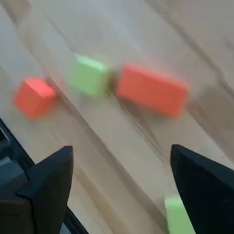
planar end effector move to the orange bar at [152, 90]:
3.2 cm right; 1.2 cm up.
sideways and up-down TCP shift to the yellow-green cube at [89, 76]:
2.5 cm left; 2.3 cm up.
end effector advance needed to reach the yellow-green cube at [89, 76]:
9.8 cm.
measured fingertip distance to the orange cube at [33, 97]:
14.2 cm.
